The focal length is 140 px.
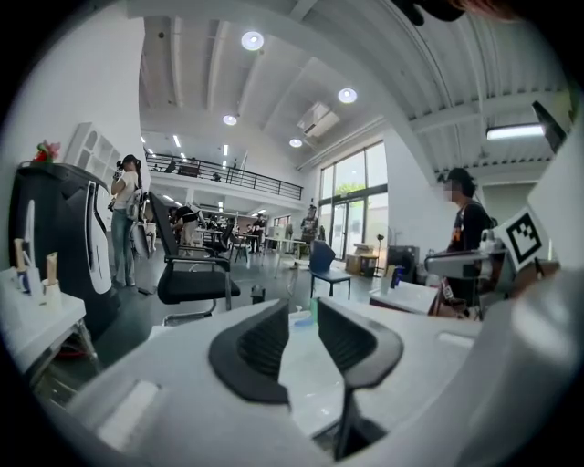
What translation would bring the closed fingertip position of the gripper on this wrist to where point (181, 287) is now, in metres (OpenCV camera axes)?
(-0.684, 0.275, 0.516)

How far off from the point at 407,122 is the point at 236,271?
3.68 m

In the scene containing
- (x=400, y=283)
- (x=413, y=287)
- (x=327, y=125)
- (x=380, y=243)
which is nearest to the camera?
(x=413, y=287)

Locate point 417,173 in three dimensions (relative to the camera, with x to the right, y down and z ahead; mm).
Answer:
(3057, -1475, 2712)

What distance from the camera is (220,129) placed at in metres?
4.64

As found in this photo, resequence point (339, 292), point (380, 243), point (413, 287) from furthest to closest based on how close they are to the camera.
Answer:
1. point (380, 243)
2. point (339, 292)
3. point (413, 287)

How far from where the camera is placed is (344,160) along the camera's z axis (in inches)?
210.44

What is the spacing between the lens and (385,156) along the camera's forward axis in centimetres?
351.2

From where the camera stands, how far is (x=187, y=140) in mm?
4437

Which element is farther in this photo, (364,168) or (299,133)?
(299,133)

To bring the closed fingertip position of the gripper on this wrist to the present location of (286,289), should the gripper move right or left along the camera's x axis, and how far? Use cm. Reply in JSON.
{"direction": "left", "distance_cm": 18.5}

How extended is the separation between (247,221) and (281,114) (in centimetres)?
487.2

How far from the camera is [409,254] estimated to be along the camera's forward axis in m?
2.34

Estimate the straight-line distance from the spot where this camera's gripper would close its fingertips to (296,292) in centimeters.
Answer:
201.6

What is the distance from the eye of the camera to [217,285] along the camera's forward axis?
80.3 centimetres

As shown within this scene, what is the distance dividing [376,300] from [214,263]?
3.407 feet

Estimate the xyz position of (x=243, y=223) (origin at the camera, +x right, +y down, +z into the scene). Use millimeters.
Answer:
(-2538, -388, 6154)

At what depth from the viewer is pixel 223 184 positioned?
495.5cm

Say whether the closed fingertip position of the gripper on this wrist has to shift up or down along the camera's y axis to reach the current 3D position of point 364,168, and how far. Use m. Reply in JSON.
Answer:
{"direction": "up", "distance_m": 2.353}

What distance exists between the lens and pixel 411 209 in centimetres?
284.6

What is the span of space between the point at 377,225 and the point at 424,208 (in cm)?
154.7

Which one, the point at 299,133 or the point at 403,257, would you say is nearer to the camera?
the point at 403,257

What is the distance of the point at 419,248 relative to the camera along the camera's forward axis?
2.51m

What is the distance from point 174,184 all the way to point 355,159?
7.07 metres

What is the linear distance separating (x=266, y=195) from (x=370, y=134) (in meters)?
4.72

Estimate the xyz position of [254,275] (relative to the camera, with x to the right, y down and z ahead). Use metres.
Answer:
(-0.804, 0.826, 2.414)

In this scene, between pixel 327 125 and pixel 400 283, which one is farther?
pixel 327 125
